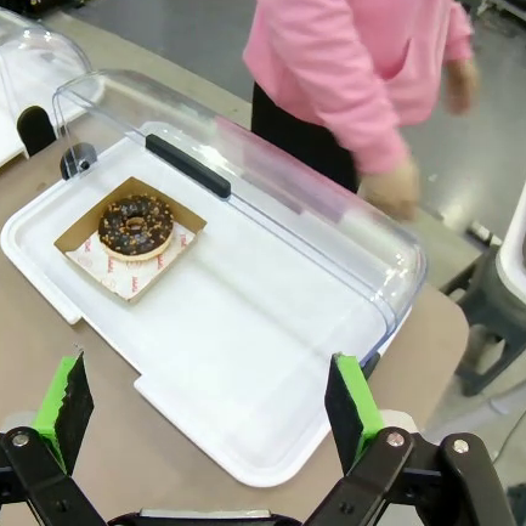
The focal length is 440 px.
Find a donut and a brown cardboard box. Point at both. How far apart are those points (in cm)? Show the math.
Donut: pixel (137, 222), depth ≈ 53.8 cm
Brown cardboard box: pixel (80, 231), depth ≈ 53.8 cm
Gap across the image ≈ 7.4 cm
Depth gap = 53.8 - 53.8 = 0.0 cm
Total distance = sqrt(gap across the image^2 + depth gap^2) = sqrt(7.4^2 + 0.0^2) = 7.4 cm
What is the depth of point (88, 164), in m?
0.578
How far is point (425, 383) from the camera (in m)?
0.448
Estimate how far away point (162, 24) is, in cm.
248.9
